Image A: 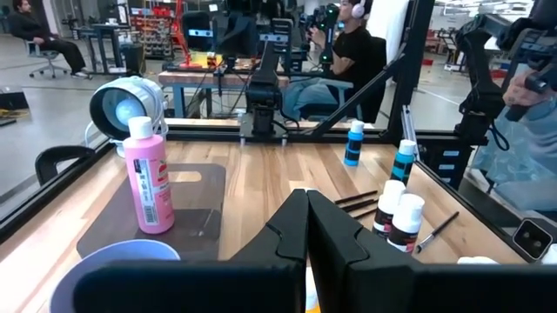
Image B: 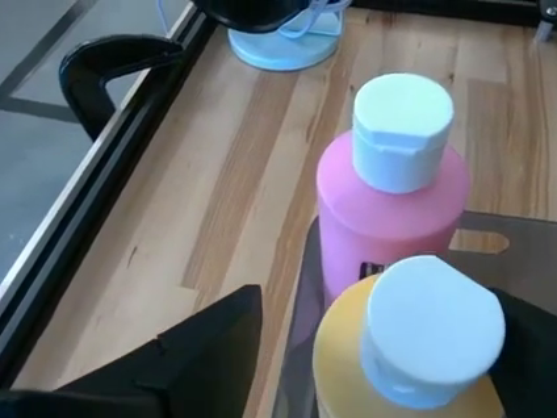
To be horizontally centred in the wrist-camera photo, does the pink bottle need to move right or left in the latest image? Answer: left
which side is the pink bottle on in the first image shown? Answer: left
